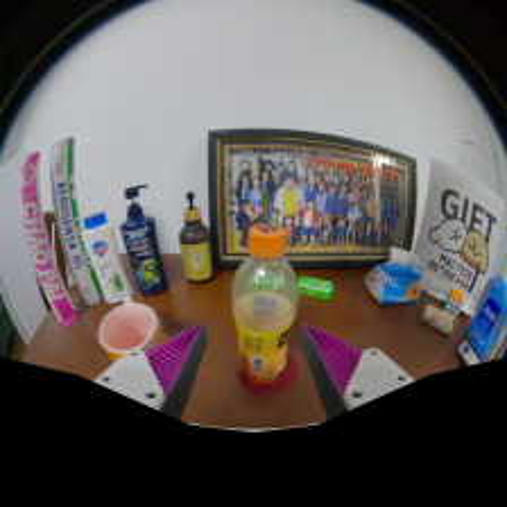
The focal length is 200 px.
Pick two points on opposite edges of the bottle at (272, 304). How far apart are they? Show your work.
True span ≈ 5.4 cm
Opposite edges: (234, 304), (295, 304)
Span in pixels = 295 - 234 = 61 px
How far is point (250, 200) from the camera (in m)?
0.471
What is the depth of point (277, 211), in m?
0.477
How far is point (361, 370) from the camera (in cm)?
7.4
